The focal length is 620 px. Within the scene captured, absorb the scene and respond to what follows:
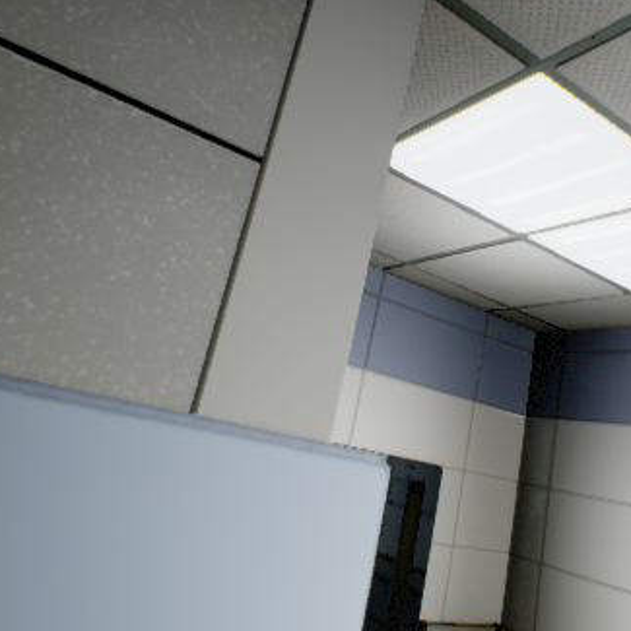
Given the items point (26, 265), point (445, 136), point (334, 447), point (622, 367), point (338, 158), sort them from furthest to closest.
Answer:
point (622, 367)
point (445, 136)
point (338, 158)
point (334, 447)
point (26, 265)

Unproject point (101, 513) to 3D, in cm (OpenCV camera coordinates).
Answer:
(-30, 28, 99)

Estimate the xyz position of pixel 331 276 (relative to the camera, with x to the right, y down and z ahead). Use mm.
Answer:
(41, -91, 1348)

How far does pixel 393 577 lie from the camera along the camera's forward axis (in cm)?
427

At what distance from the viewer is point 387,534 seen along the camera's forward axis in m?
4.27

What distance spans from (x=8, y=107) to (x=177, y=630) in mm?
889

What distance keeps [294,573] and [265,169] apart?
2.50 ft

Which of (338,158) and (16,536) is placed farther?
(338,158)

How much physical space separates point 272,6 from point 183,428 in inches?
36.7

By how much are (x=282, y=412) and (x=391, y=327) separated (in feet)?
10.00

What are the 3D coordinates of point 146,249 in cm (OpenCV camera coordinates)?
(-31, -13, 120)

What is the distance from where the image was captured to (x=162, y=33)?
1.23m

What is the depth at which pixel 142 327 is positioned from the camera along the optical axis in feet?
3.89

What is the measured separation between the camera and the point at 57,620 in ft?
3.14

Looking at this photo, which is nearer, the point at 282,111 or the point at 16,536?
the point at 16,536

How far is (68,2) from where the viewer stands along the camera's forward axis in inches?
45.5

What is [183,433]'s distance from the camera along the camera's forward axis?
104 cm

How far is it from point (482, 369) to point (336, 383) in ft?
11.6

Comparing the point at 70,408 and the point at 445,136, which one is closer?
the point at 70,408

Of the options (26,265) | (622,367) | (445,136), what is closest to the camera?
(26,265)

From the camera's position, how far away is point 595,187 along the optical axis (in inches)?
95.1

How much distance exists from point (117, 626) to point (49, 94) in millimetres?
871

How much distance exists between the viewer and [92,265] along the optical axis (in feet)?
3.78
